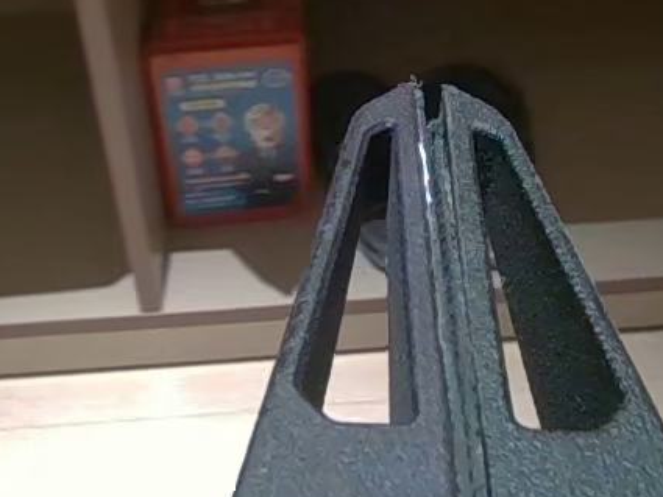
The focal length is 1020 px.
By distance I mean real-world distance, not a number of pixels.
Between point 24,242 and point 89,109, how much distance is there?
0.195m

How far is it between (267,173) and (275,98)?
0.082m

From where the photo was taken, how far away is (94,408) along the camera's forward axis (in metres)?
0.911

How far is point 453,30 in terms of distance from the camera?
1170mm

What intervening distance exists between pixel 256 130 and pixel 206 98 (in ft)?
0.182

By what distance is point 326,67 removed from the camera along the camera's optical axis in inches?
44.04

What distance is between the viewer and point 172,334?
2.989 ft

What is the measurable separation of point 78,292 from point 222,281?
5.01 inches

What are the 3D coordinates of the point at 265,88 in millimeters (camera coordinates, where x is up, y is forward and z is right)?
(139, 867, -57)

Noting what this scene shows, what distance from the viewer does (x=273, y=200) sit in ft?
3.116

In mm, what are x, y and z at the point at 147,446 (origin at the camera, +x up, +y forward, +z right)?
(-167, 883, -158)

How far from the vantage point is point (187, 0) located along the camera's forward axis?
889mm

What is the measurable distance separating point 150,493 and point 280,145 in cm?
31.6

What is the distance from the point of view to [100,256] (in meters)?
0.938

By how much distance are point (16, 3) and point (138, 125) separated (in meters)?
0.473

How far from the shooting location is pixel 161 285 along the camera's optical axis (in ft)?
2.924

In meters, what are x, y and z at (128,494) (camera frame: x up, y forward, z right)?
(-0.201, 0.854, -0.167)

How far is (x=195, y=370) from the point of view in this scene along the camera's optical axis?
93.8 centimetres
